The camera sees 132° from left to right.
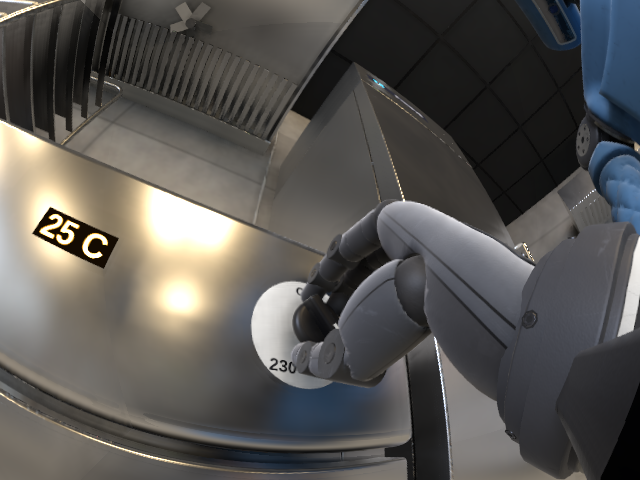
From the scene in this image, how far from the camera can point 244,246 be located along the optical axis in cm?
20.0

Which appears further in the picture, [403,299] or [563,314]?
[403,299]

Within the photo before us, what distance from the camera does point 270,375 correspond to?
0.510ft

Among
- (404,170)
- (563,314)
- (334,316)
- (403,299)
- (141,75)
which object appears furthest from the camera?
(141,75)

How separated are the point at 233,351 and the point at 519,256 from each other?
0.501 ft

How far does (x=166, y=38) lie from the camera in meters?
1.09

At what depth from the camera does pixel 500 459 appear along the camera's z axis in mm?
235

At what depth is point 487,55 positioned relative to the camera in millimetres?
1569

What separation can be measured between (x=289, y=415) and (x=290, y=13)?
60.81 inches

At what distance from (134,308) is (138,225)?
5.8 centimetres

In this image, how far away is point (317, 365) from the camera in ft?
0.39

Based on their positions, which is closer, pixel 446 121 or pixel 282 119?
pixel 282 119

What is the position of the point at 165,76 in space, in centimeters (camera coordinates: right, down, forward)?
(-91.6, -97.0, 126.6)

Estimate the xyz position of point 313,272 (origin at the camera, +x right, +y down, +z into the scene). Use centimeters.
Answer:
(-0.4, 2.2, 18.3)

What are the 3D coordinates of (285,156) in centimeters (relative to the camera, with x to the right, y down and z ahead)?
(-21.3, -51.7, 165.3)

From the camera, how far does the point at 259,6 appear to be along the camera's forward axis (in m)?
1.02

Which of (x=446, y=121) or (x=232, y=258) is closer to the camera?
(x=232, y=258)

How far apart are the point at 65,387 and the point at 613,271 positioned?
0.659 ft

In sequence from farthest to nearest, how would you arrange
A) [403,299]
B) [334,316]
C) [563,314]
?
[334,316] → [403,299] → [563,314]

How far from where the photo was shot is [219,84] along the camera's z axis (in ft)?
4.43

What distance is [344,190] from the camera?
0.68m

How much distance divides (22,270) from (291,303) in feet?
0.61

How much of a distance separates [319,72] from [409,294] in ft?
7.11
